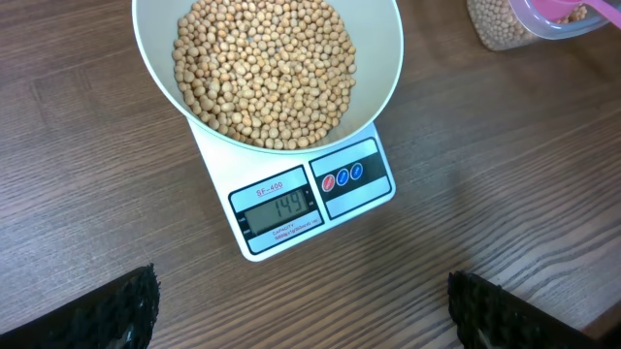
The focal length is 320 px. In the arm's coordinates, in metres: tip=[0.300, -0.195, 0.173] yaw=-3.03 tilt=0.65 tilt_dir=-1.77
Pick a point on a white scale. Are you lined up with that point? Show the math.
White scale: at (289, 195)
Going straight down, the gripper lands at: (263, 246)
Offset right in the picture ≈ 0.021 m
Offset up in the picture ≈ 0.043 m
Picture right, in the arm's axes = (cos(yaw), sin(yaw)) = (cos(-3.03), sin(-3.03)) = (-0.994, -0.111)
Picture up, in the arm's axes = (-sin(yaw), cos(yaw)) = (0.111, -0.994)
Move = offset right * picture right + offset up * picture up = 0.021 * (-0.994, -0.111) + 0.043 * (0.111, -0.994) = (-0.016, -0.045) m
New position = tip + move = (0.300, -0.195) + (-0.016, -0.045) = (0.284, -0.240) m
Distance to move = sqrt((-0.016)^2 + (-0.045)^2) = 0.048 m
Lined up (within 0.02 m)? 0.048 >= 0.02, so no
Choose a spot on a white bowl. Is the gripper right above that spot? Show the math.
White bowl: at (372, 18)
Going straight down, the gripper lands at: (263, 246)
Offset right in the picture ≈ 0.070 m
Offset up in the picture ≈ 0.172 m
Picture right, in the arm's axes = (cos(yaw), sin(yaw)) = (cos(-3.03), sin(-3.03)) = (-0.994, -0.111)
Picture up, in the arm's axes = (-sin(yaw), cos(yaw)) = (0.111, -0.994)
Move = offset right * picture right + offset up * picture up = 0.070 * (-0.994, -0.111) + 0.172 * (0.111, -0.994) = (-0.050, -0.179) m
New position = tip + move = (0.300, -0.195) + (-0.050, -0.179) = (0.250, -0.374) m
Distance to move = sqrt((-0.050)^2 + (-0.179)^2) = 0.186 m
Lined up (within 0.02 m)? 0.186 >= 0.02, so no
